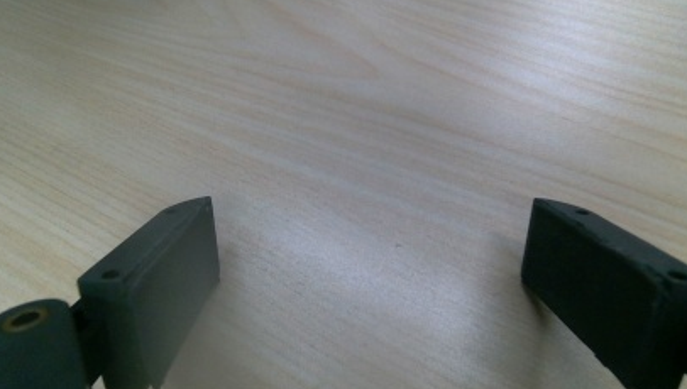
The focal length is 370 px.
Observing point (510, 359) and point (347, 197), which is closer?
point (510, 359)

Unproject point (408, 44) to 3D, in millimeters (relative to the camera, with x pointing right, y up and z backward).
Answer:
(26, 59, -145)

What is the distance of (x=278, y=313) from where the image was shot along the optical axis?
96 millimetres

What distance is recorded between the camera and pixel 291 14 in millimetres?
152

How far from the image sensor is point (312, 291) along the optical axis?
99 mm

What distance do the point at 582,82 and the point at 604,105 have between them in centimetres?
1.2

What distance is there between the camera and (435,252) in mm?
105

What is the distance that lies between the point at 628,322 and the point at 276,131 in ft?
0.337

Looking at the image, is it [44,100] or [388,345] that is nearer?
[388,345]

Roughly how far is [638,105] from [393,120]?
3.48 inches

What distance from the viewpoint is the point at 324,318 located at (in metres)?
0.095

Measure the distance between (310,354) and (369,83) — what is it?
93mm

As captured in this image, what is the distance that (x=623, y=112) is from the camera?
0.130m

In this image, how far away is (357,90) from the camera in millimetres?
133

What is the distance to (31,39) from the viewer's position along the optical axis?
0.468ft

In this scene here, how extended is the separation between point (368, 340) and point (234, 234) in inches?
1.87

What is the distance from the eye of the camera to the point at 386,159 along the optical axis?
119mm

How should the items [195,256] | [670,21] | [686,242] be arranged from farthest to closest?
[670,21]
[686,242]
[195,256]

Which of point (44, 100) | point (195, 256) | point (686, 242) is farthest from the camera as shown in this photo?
point (44, 100)

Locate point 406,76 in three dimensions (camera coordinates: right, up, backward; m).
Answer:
(0.023, 0.044, -0.137)

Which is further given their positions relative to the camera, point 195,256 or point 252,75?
point 252,75

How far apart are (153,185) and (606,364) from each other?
0.121 meters

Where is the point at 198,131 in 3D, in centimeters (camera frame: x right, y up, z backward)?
(-4.9, 2.1, -12.3)
